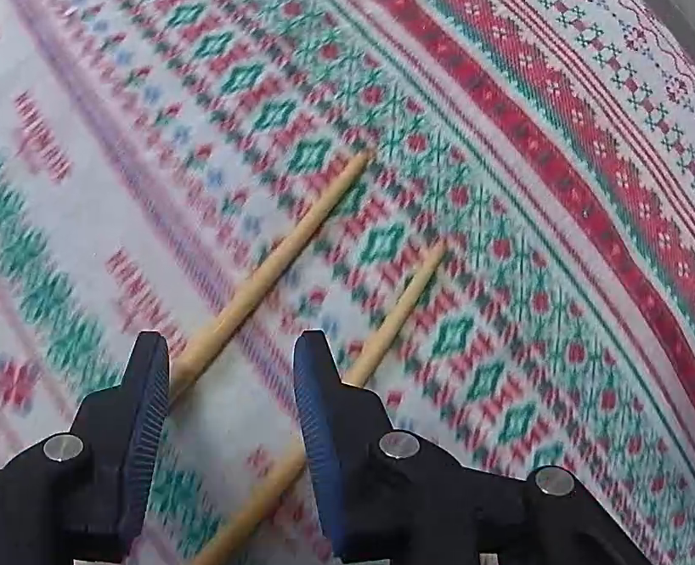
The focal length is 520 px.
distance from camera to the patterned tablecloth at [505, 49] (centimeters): 18.3
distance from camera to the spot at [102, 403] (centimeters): 8.2
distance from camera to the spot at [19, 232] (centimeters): 14.1
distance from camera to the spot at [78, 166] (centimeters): 14.9
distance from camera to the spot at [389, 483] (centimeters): 7.6
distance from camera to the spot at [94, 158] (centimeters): 15.0
